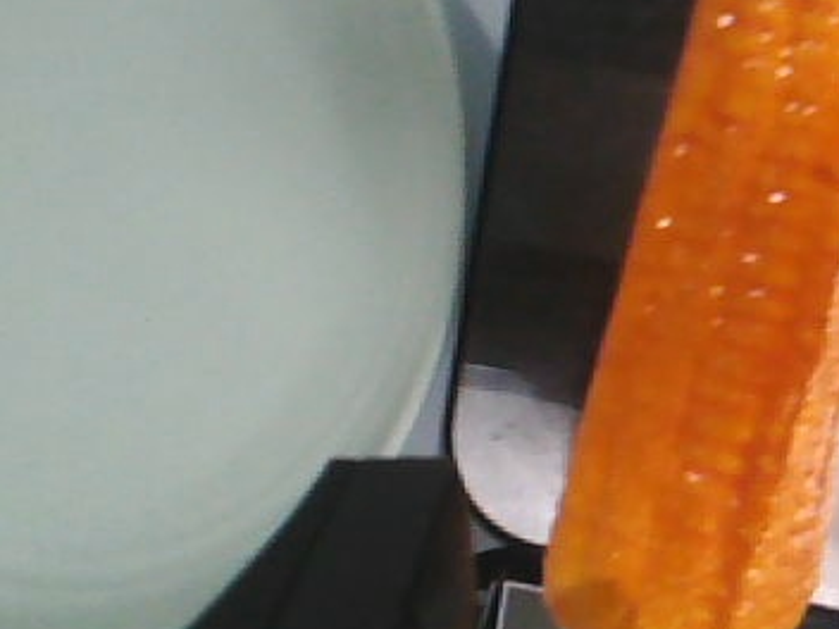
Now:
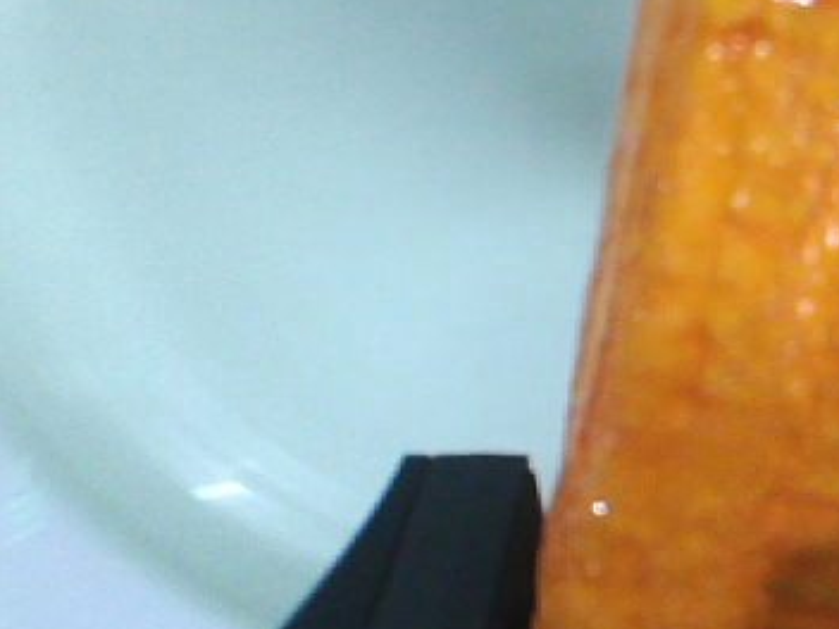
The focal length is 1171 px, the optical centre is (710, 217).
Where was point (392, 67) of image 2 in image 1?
[40, 155]
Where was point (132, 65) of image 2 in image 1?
out of view
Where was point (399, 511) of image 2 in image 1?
on the gripper
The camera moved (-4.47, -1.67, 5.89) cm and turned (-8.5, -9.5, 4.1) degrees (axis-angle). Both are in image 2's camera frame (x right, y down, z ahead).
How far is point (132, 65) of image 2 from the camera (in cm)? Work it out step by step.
Same point in image 1: out of view, so can't triangulate
Depth ≈ 22.5 cm
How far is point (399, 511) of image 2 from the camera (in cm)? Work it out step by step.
Same point in image 1: it moves with the camera, so can't triangulate
Depth ≈ 10.0 cm
